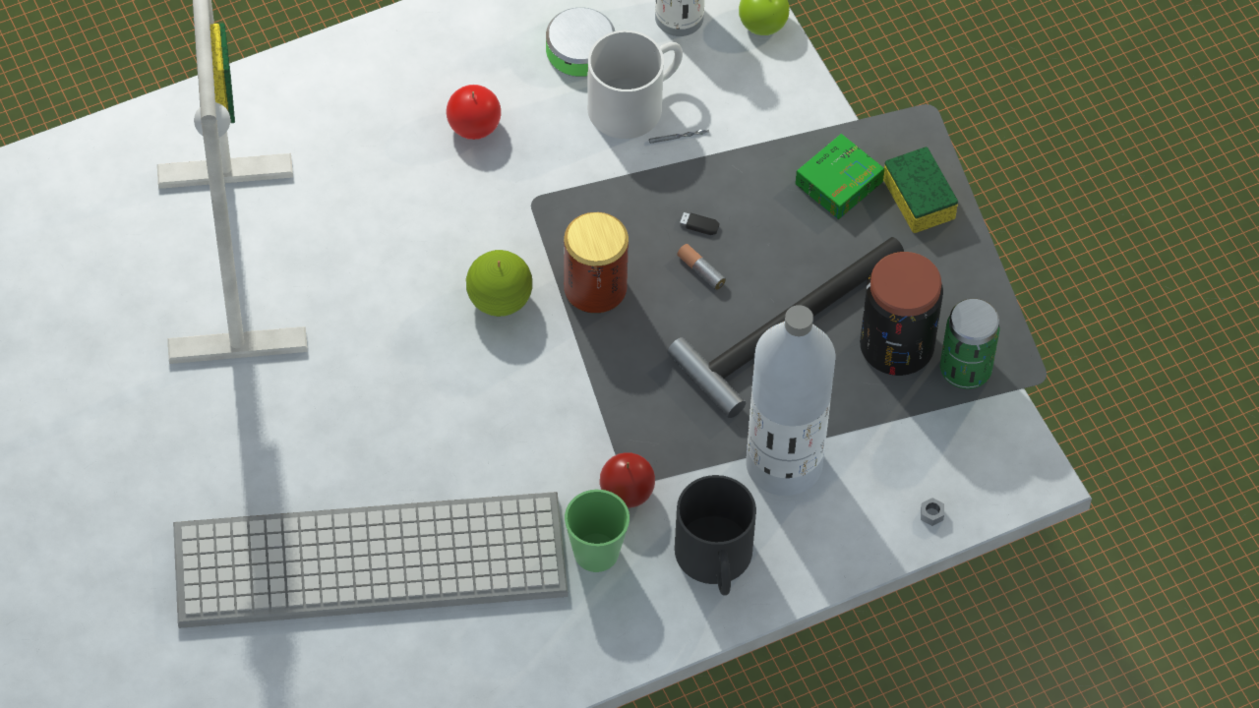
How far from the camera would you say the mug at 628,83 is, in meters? about 4.73m
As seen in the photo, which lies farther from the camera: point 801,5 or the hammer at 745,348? point 801,5
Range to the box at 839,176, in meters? about 4.63m
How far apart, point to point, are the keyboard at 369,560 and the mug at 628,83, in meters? about 0.73m
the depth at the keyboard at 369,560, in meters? about 4.37m
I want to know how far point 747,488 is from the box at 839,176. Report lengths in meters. about 0.48m
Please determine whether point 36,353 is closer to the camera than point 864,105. yep
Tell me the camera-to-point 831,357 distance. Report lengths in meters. about 4.25m
